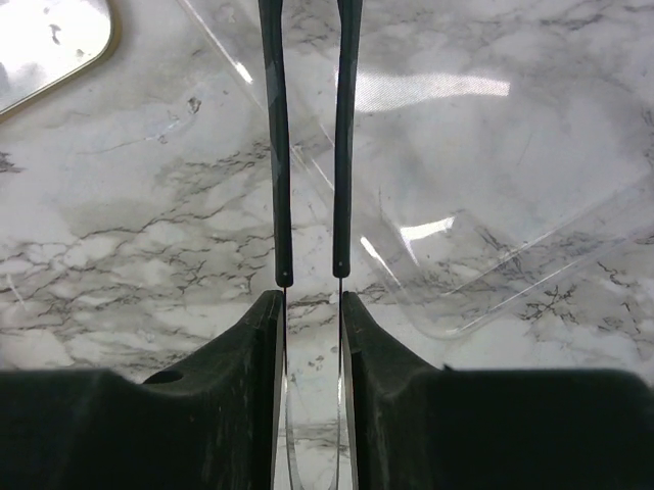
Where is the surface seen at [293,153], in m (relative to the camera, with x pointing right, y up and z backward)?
(-0.019, 0.051, -0.215)

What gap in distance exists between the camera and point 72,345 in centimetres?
25.5

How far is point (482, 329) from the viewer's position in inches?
10.10

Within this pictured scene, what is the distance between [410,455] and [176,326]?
23.6cm

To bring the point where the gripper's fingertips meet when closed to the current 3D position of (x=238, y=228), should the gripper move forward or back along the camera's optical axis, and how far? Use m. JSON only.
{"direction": "forward", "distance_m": 0.080}

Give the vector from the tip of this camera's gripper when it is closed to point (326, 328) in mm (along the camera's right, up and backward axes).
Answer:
(4, -31, -105)

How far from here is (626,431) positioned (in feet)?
0.10

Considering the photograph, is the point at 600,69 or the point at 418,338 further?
the point at 418,338

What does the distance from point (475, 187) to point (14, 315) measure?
0.29 m

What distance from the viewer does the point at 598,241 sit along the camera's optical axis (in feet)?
0.78

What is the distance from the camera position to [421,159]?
0.22 metres

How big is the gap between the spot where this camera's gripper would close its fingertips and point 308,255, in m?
0.09

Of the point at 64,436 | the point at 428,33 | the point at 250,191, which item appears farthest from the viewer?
the point at 250,191

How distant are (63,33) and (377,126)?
0.16m

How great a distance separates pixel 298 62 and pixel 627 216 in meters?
0.21

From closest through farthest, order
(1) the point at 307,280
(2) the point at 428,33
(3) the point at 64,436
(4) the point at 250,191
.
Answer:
1. (3) the point at 64,436
2. (2) the point at 428,33
3. (4) the point at 250,191
4. (1) the point at 307,280

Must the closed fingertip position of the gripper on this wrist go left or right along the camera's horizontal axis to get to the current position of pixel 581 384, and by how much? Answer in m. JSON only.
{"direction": "right", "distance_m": 0.027}

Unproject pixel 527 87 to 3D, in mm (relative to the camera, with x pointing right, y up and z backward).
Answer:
(102, 83, -205)

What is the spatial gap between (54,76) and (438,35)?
19.2cm

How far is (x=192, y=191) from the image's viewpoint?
0.725 ft

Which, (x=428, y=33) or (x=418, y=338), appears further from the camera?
(x=418, y=338)

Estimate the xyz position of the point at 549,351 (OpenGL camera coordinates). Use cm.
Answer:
(14.6, -6.9, -26.4)

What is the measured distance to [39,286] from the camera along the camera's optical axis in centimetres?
23.9

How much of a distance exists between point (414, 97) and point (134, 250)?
0.586 feet

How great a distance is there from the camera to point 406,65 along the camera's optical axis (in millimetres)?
201

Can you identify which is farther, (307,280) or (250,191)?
(307,280)

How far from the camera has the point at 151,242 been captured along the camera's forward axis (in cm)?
23.1
